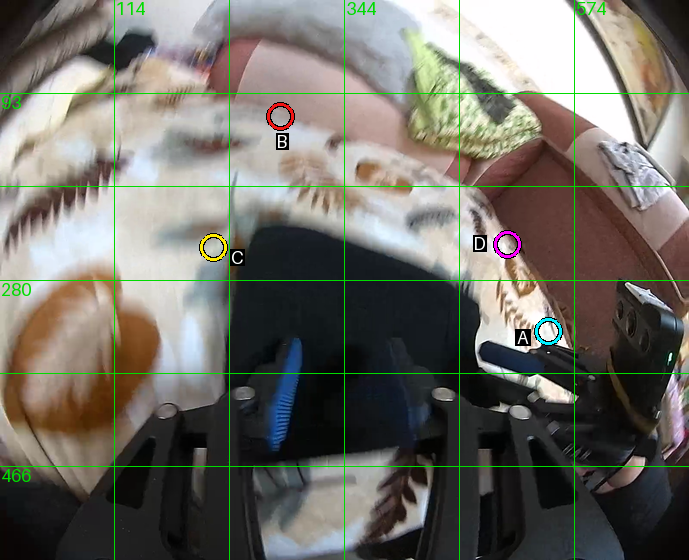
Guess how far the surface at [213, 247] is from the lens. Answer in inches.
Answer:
Maybe 7.9 inches.
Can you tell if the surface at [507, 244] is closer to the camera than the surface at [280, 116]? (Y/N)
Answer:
N
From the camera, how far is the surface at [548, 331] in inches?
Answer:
Around 15.9 inches.
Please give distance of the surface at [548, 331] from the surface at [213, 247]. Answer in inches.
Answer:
The distance is about 22.5 inches.
